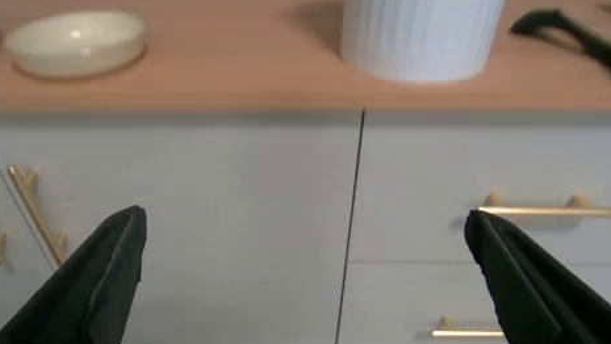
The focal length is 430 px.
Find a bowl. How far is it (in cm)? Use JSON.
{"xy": [83, 34], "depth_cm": 44.9}
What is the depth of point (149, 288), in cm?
57.8
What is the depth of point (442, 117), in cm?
38.7
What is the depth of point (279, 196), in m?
0.46
